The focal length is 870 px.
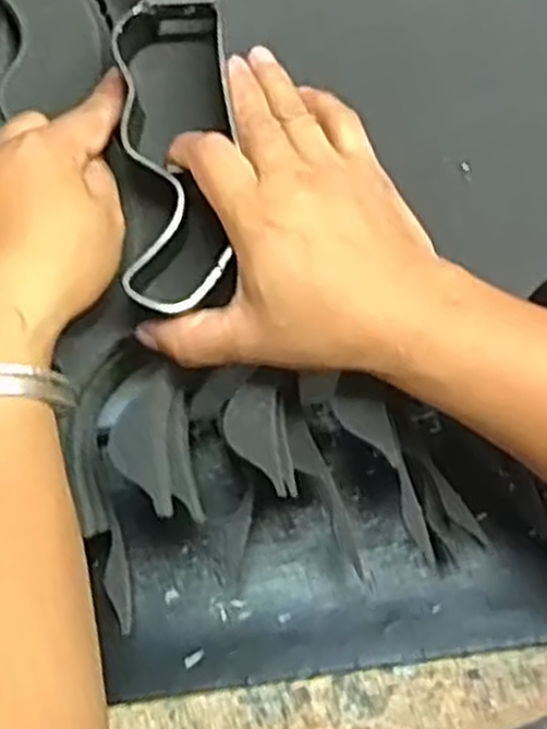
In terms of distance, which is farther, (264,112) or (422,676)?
(422,676)

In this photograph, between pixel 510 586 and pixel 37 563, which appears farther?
pixel 510 586

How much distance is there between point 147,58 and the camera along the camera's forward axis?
43.0 centimetres

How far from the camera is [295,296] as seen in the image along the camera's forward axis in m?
0.361

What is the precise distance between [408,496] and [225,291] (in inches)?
5.10

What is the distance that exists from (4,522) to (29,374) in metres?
0.056

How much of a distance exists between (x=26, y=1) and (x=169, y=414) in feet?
0.663

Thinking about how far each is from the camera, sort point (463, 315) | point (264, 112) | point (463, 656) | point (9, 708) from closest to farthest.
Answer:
point (9, 708) < point (463, 315) < point (264, 112) < point (463, 656)

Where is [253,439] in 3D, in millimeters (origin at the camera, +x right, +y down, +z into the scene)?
(-9, 35, 402)

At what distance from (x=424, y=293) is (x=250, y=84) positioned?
0.438ft

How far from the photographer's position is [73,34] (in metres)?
0.414

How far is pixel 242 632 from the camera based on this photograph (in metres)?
0.457

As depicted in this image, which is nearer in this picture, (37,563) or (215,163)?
(37,563)

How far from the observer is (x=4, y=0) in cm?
40.4

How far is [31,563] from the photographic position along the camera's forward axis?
314 mm

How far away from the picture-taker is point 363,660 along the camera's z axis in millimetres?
446

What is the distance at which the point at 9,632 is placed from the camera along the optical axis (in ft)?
0.992

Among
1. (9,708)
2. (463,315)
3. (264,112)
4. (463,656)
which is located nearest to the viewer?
(9,708)

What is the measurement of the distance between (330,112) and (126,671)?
0.972 feet

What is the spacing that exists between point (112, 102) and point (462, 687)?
1.112 ft

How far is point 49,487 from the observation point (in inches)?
13.08

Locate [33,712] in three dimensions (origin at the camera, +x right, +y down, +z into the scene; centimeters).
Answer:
(-8.1, 11.7, 30.1)

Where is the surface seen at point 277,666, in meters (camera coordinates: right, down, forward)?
(0.002, 0.154, 0.448)
